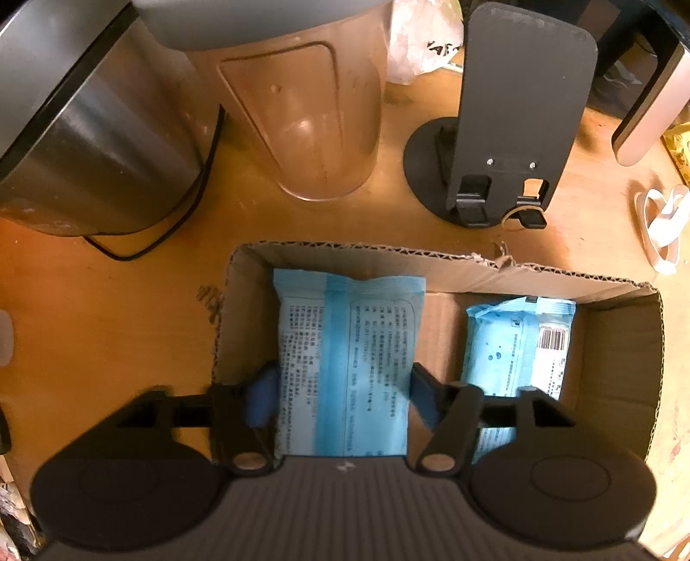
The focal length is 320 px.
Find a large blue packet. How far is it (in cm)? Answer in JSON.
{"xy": [346, 334], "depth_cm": 13.0}
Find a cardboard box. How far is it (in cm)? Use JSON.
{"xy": [612, 384], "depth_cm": 14.3}
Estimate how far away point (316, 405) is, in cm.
12.3
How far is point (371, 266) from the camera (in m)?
0.136
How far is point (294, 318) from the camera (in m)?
0.133
